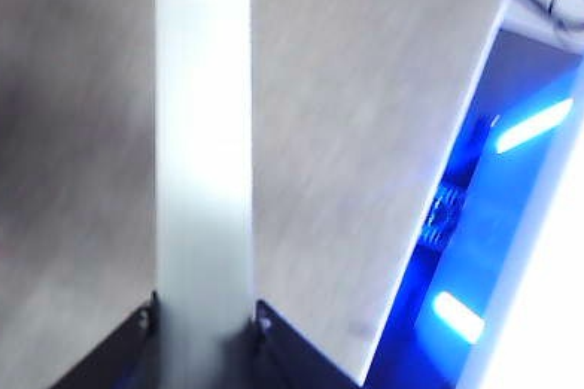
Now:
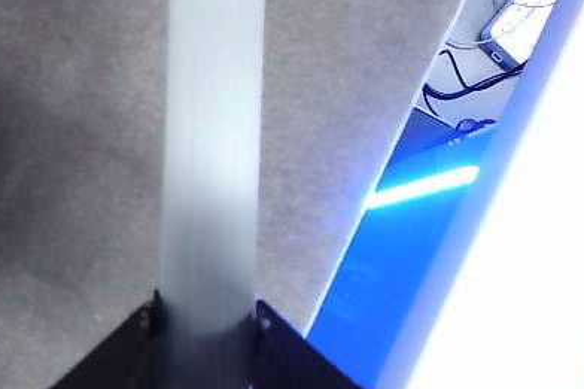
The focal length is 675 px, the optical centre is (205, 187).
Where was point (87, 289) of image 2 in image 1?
hidden
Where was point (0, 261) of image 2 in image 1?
[142, 173]
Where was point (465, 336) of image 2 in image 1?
out of view
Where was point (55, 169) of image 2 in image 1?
hidden
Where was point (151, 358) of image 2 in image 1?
on the gripper
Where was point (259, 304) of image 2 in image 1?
on the gripper
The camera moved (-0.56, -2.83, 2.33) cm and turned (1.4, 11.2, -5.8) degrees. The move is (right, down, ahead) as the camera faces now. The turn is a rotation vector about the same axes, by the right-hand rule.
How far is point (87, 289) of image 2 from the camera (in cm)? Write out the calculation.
In image 1: hidden, so can't triangulate
Depth by eye ≈ 22.6 cm
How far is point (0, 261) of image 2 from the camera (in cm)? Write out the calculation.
In image 1: (142, 173)
Lens distortion: small
Without the rotation = (142, 173) rotated by (-1.4, -11.2, 5.8) degrees = (6, 176)
Parallax in y = 176 − 261 = -85 px
Pixels from centre = 176 − 187 = -11 px
Depth = (focal length × move down − pixels from centre × move ahead) ÷ parallax = (675 × (-2.83) − (-11) × 2.33) ÷ (-85) = (-1910.25 − (-25.63)) ÷ (-85) = -1884.62 ÷ (-85) = 22.2 cm
